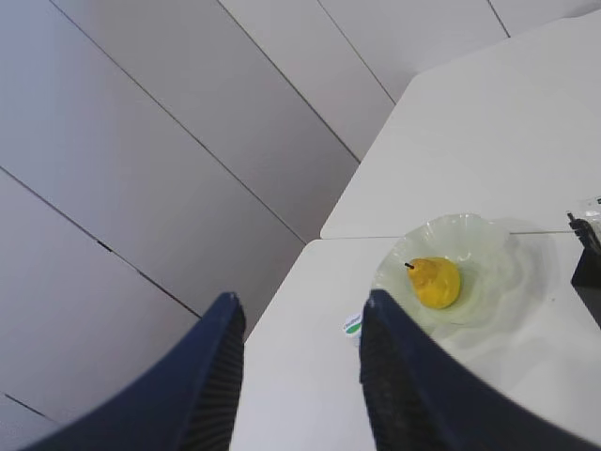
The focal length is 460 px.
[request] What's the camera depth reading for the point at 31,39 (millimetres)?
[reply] 1187
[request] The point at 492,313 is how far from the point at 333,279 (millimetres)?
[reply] 350
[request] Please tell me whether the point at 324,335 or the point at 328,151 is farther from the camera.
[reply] point at 328,151
